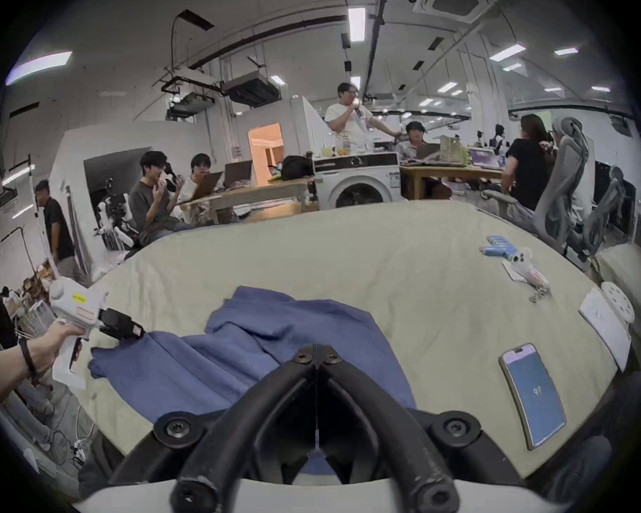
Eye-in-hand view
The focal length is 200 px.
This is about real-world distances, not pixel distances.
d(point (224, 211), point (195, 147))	495.9 cm
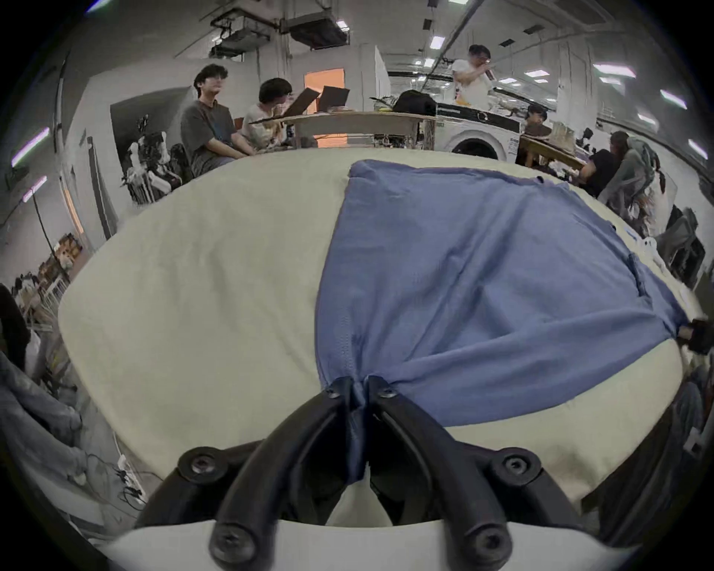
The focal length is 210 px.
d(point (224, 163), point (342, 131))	78.3 cm
